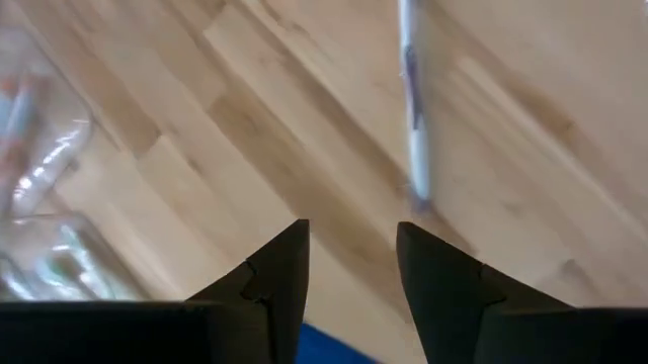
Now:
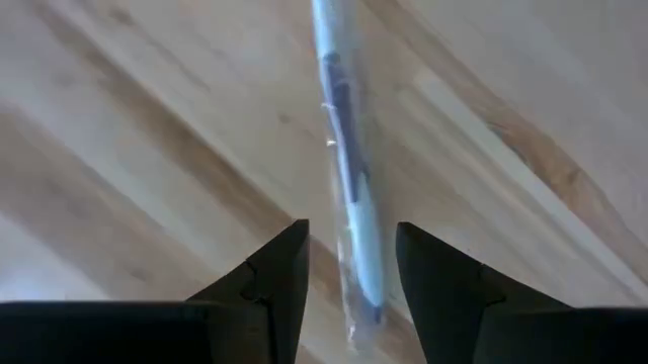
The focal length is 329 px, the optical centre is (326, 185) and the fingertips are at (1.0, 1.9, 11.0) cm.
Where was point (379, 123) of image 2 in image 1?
[434, 88]
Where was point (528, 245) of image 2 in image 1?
[532, 170]
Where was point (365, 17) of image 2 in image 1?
[430, 24]
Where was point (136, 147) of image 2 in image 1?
[294, 97]
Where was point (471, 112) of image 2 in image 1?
[494, 82]
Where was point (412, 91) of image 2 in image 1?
[458, 70]
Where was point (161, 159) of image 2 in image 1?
[308, 106]
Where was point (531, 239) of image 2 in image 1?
[534, 166]
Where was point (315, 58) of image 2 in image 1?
[398, 47]
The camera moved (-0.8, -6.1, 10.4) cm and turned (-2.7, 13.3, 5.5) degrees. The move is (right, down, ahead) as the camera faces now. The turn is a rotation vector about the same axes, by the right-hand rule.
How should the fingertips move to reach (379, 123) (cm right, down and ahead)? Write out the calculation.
In image 1: (434, 88)
Lens distortion: small
Without the rotation = (434, 88) rotated by (2.7, -13.3, -5.5) degrees = (345, 69)
Shift in y = 69 - 123 = -54 px
Pixels from centre = 69 - 185 = -116 px
Depth = (focal length · move down - pixels from centre · move ahead) / shift = (329 · (-6.1) - (-116) · 10.4) / (-54) = (-2006.9 - (-1206.4)) / (-54) = -800.5 / (-54) = 14.8 cm
Right of the camera = (x - centre x) · depth / focal length = (379 - 326) · 14.8 / 329 = 2.4 cm
Down from the camera = (y - centre y) · depth / focal length = (123 - 185) · 14.8 / 329 = -2.8 cm
From the fingertips = (right, down, depth) - fingertips = (2.4, -2.8, 14.8) - (1.0, 1.9, 11.0) = (1.4, -4.7, 3.8) cm
Between the fingers? no
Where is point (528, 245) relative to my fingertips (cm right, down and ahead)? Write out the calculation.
In image 1: (532, 170)
Lens distortion: small
Without the rotation = (532, 170) rotated by (2.7, -13.3, -5.5) degrees = (436, 142)
Shift in y = 142 - 245 = -103 px
Pixels from centre = 142 - 185 = -43 px
Depth = (focal length · move down - pixels from centre · move ahead) / shift = (329 · (-6.1) - (-43) · 10.4) / (-103) = (-2006.9 - (-447.2)) / (-103) = -1559.7 / (-103) = 15.1 cm
Right of the camera = (x - centre x) · depth / focal length = (528 - 326) · 15.1 / 329 = 9.3 cm
Down from the camera = (y - centre y) · depth / focal length = (245 - 185) · 15.1 / 329 = 2.8 cm
From the fingertips = (right, down, depth) - fingertips = (9.3, 2.8, 15.1) - (1.0, 1.9, 11.0) = (8.3, 0.9, 4.1) cm
Between the fingers? no
